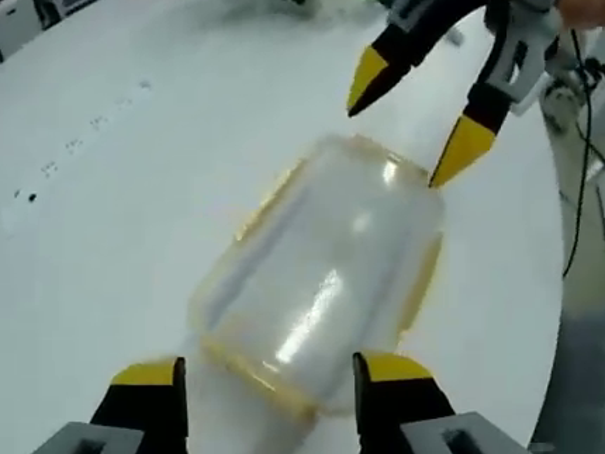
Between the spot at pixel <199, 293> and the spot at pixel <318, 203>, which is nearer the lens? the spot at pixel <199, 293>
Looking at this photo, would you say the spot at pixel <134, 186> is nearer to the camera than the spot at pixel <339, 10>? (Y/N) Y
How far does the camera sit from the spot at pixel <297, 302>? approximately 22.5 cm
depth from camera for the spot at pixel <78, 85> approximately 32.1 cm
